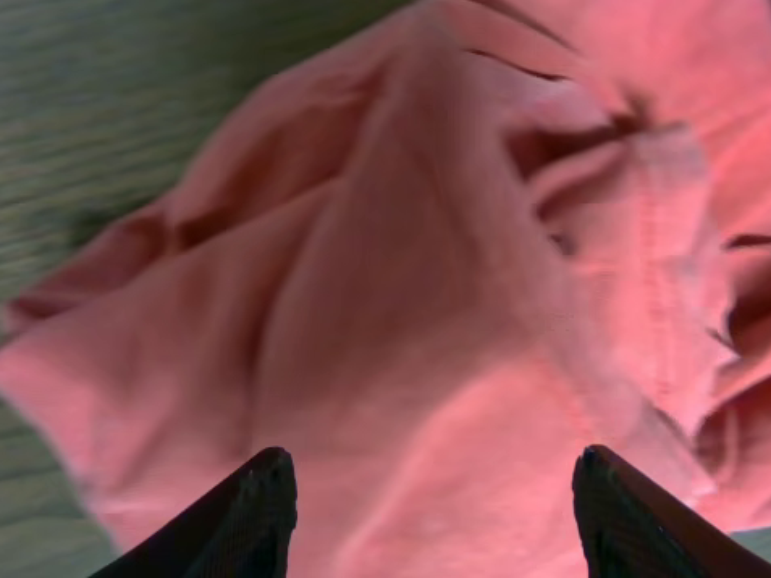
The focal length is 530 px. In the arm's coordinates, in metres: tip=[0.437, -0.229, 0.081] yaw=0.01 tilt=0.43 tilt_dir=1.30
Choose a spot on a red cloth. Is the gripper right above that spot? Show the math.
Red cloth: pixel (553, 230)
Where the gripper would land: (416, 420)
Gap right in the image ≈ 0.036 m
Gap up in the image ≈ 0.048 m
Image right, in the arm's axes = (cos(yaw), sin(yaw)) = (cos(0.01), sin(0.01)) = (1.000, 0.010)
Image up, in the arm's axes = (-sin(yaw), cos(yaw)) = (-0.010, 1.000)
Move = gap right × image right + gap up × image up = 0.036 × (1.000, 0.010) + 0.048 × (-0.010, 1.000) = (0.036, 0.048) m
Goal = tip + move = (0.437, -0.229) + (0.036, 0.048) = (0.473, -0.181) m
Distance to move = √(0.036² + 0.048²) = 0.060 m
Lined up (within 0.02 m)? 0.060 ≥ 0.02, so no
